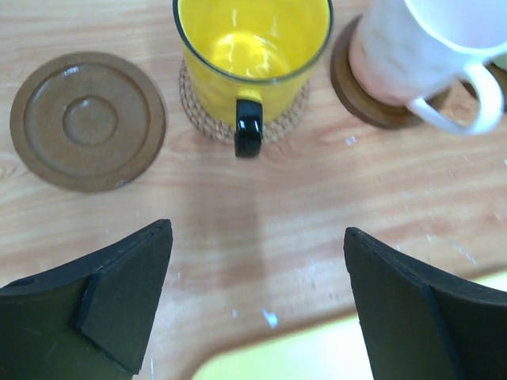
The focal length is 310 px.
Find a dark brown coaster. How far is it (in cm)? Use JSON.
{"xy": [89, 114], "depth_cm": 23.4}
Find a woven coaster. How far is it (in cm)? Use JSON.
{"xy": [217, 130], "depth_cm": 24.6}
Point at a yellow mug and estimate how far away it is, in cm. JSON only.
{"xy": [252, 51], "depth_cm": 25.0}
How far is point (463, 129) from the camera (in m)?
0.203
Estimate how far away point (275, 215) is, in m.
0.248
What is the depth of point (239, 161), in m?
0.250
